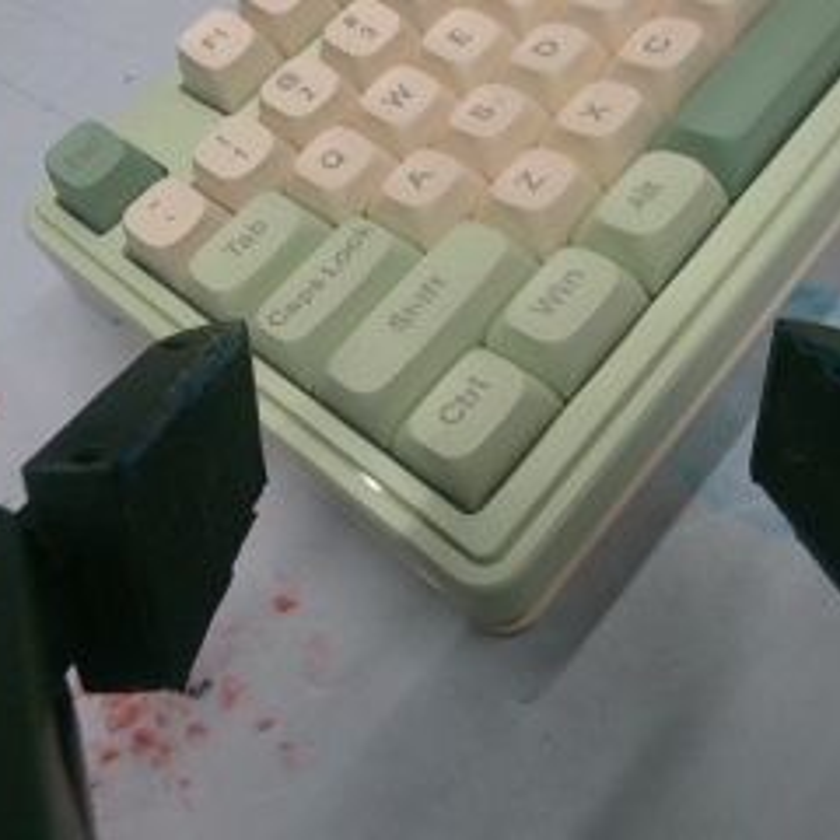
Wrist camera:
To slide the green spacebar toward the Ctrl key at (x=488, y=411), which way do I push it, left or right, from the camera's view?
left
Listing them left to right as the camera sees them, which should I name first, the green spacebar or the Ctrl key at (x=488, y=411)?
the Ctrl key
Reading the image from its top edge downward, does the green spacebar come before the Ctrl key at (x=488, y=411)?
yes
